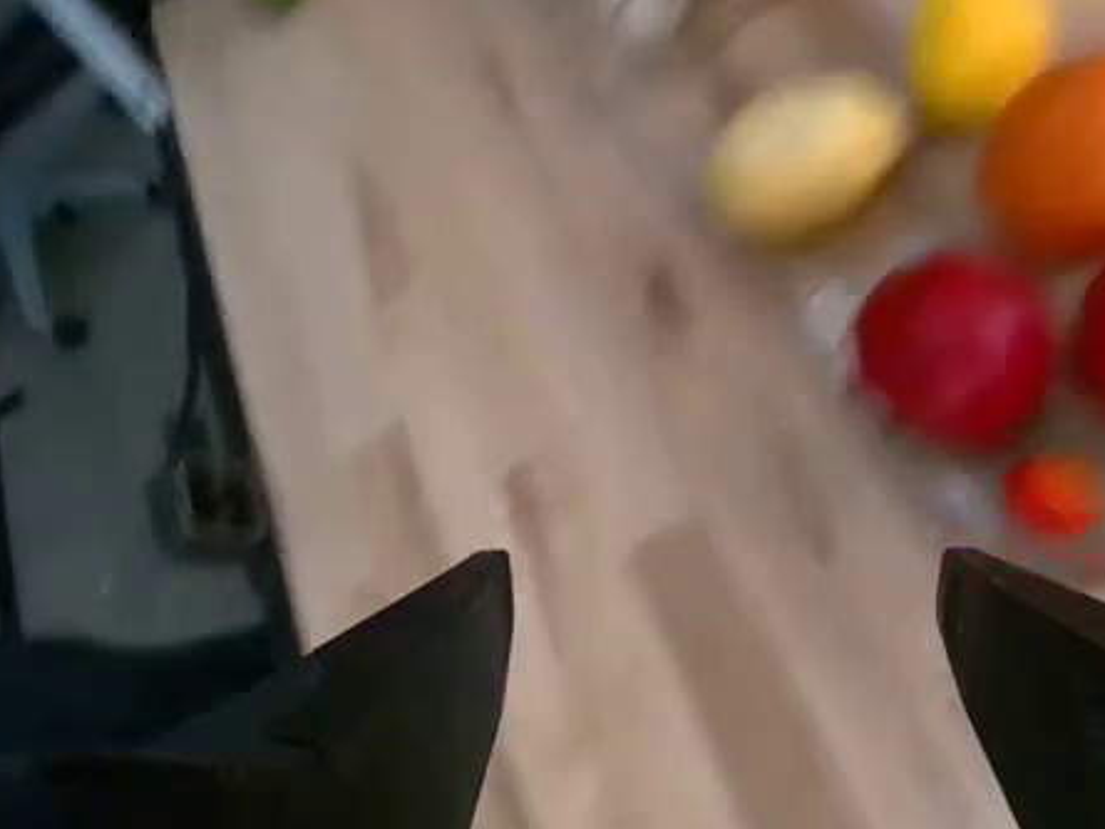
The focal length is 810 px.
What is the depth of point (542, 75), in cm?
44.0
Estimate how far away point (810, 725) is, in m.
0.317
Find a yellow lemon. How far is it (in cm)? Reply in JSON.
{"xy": [810, 147], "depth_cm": 31.1}
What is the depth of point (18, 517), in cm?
197.3
